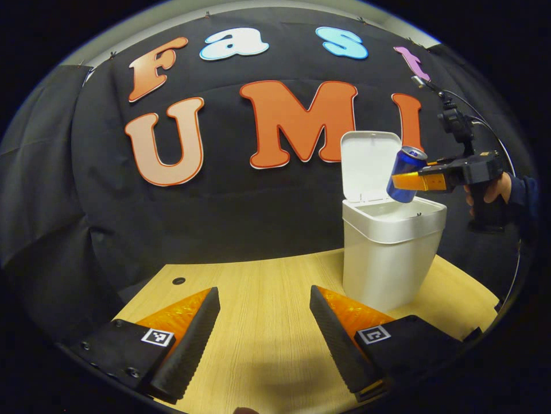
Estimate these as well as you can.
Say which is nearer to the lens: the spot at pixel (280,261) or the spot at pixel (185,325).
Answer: The spot at pixel (185,325)
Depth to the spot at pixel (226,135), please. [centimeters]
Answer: 48 cm
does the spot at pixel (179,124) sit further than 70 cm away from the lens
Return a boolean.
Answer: False
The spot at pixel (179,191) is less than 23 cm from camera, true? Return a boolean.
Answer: False
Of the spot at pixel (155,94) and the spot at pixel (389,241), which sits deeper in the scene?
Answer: The spot at pixel (155,94)
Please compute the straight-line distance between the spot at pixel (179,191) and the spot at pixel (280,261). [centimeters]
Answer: 47 cm
